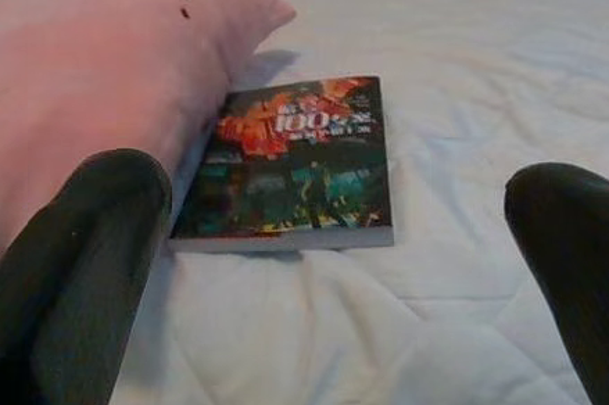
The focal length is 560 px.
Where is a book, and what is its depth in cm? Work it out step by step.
Position in the image: (292, 176)
Edge pixels: (196, 173), (386, 159)
Size in pixels = sqrt((386 - 196)^2 + (173 - 159)^2) = 191 px
True size: about 13.9 cm
Depth = focal length * true size / size in pixels = 560 * 13.9 / 191 = 40.8 cm
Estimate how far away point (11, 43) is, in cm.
35.3
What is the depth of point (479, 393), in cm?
29.5
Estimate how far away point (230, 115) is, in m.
0.48
